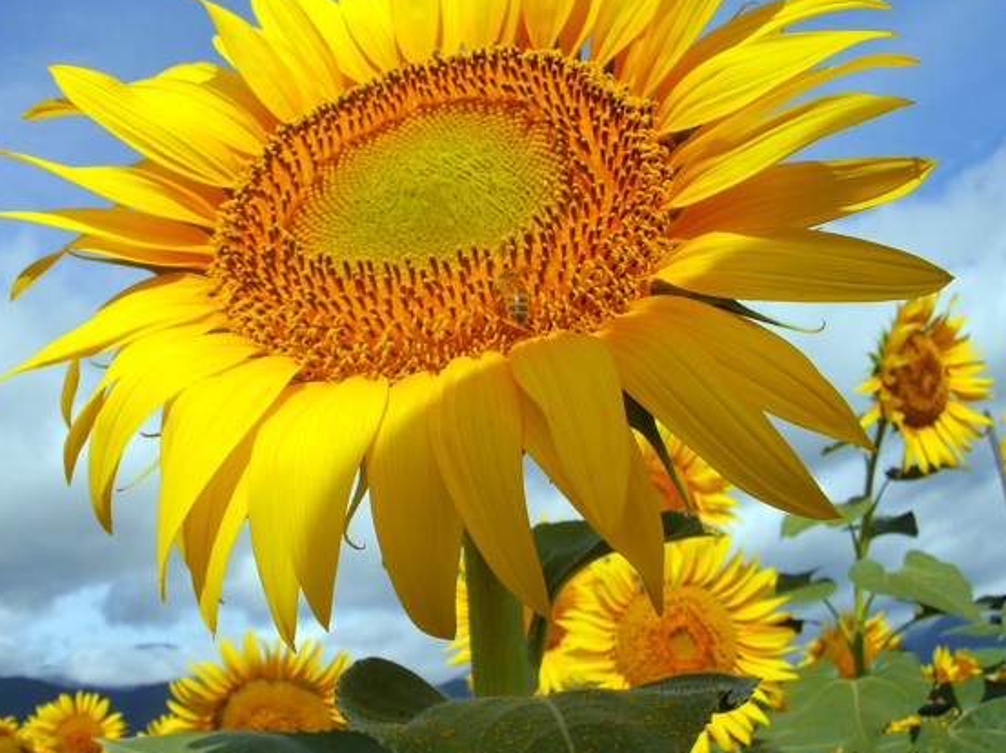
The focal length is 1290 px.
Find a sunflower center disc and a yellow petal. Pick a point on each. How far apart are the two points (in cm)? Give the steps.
Sunflower center disc: pixel (442, 213), depth ≈ 40.9 cm
Yellow petal: pixel (797, 270), depth ≈ 32.4 cm
Difference in the image plane ≈ 8.5 cm
Depth difference = 40.9 - 32.4 = 8.5 cm
Straight-line distance = sqrt(difference in the image plane^2 + depth difference^2) = sqrt(8.5^2 + 8.5^2) = 12.0 cm
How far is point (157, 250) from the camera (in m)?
0.435
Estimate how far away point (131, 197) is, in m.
0.434
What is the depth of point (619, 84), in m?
0.401
